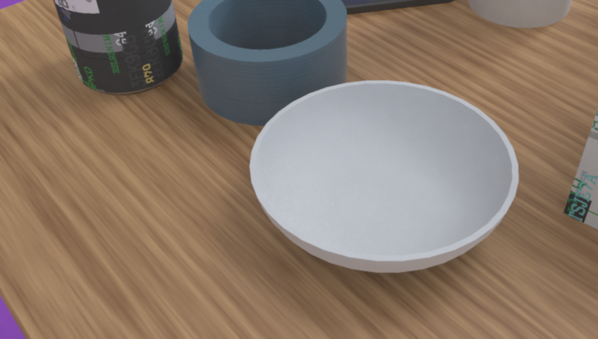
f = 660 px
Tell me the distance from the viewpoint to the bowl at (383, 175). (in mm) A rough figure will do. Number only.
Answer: 369
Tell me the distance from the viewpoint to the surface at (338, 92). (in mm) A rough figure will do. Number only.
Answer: 379
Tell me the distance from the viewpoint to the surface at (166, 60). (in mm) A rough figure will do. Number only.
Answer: 439
